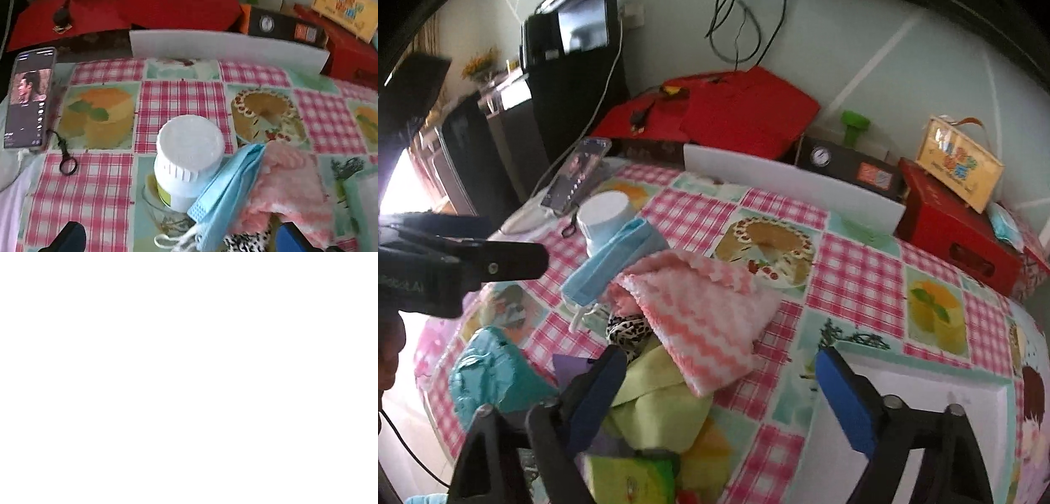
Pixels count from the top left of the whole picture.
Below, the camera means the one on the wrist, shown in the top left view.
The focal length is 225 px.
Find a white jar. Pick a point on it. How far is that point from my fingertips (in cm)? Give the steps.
Where the fingertips would meet: at (179, 218), depth ~ 13.1 cm
White jar: at (190, 157), depth ~ 15.6 cm
Forward = object depth - fingertip depth = 15.6 - 13.1 = 2.5 cm
Right of the fingertips ~ 0.8 cm
Down from the fingertips ~ -3.6 cm
Distance = sqrt(forward**2 + right**2 + down**2) = sqrt(2.5**2 + 0.8**2 + (-3.6)**2) = 4.5 cm
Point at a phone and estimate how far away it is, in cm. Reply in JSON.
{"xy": [29, 98], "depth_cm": 26.5}
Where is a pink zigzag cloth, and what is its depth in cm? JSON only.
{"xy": [287, 186], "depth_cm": 17.6}
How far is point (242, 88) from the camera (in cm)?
32.3
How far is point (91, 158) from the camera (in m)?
0.263
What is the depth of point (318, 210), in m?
0.176
